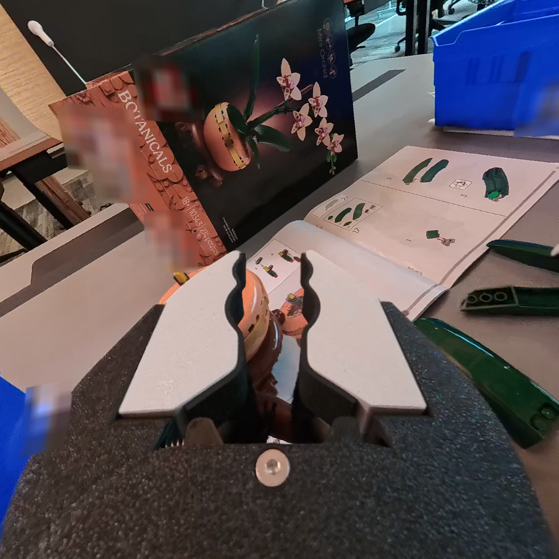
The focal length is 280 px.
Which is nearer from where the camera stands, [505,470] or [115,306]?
[505,470]

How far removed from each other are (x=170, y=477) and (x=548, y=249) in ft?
0.88

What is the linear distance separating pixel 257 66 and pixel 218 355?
11.33 inches

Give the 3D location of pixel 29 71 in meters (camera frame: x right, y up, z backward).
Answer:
(-0.244, 0.203, -0.262)

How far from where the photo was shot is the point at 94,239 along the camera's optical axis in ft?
1.56

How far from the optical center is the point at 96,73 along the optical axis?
0.28 metres

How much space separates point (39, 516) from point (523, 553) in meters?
0.08

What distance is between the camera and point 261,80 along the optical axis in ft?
0.88

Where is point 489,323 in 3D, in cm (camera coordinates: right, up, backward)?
(14.2, -2.9, -19.5)

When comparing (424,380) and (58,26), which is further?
(58,26)

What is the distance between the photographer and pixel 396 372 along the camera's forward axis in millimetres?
72

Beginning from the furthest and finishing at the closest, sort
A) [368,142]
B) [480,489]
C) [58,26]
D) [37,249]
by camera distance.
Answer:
[37,249] > [368,142] > [58,26] > [480,489]

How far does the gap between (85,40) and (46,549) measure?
398mm

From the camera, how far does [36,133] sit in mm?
1609

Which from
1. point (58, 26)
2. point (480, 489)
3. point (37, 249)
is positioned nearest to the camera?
point (480, 489)

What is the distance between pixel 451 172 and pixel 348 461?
35.9 centimetres

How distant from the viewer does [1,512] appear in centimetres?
16.6

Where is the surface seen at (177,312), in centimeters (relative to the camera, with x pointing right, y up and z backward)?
(-3.3, -1.1, -9.0)

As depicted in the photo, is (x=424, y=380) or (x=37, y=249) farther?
(x=37, y=249)

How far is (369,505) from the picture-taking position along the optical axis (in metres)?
0.05

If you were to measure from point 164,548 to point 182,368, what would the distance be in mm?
36

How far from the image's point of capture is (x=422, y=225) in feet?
0.90

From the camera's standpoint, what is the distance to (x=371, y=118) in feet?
1.61
